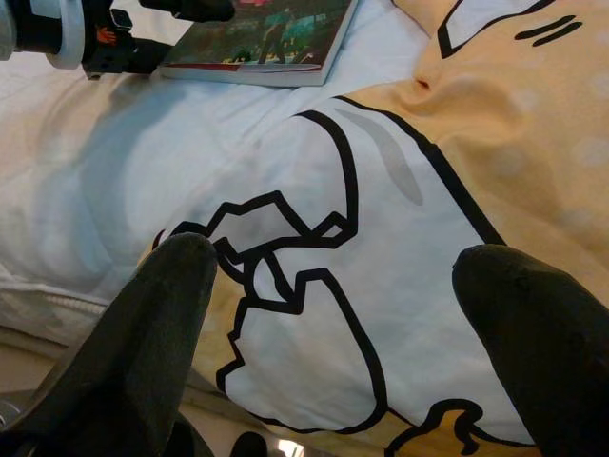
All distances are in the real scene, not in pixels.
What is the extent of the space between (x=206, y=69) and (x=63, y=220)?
0.519ft

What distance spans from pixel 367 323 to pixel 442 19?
18.9cm

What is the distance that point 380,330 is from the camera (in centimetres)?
18.0

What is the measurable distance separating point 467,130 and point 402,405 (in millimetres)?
130

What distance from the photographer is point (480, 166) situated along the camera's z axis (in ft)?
0.518

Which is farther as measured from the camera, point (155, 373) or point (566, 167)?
point (566, 167)

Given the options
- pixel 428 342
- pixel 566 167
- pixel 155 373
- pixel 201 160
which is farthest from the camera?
pixel 201 160

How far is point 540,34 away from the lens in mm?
169

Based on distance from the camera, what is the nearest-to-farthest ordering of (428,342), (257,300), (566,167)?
(566,167), (428,342), (257,300)

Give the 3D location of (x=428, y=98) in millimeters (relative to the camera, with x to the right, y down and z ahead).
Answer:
(62, -63, 189)

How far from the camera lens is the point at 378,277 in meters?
0.179

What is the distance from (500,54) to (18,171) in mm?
349

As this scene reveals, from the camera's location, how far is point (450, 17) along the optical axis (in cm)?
21.8

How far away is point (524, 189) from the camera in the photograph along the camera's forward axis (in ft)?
0.489

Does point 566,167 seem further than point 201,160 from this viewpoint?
No

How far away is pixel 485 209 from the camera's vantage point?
15.7 centimetres

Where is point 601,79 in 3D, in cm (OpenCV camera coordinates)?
(11.5, -5.6, 14.7)

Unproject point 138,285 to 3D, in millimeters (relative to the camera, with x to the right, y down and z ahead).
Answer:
(-31, 11, 71)

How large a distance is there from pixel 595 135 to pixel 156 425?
0.547 feet

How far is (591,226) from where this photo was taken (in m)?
0.138

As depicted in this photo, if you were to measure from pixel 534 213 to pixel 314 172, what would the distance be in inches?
3.91

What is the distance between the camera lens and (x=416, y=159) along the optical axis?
0.568 ft

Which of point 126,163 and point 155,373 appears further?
point 126,163
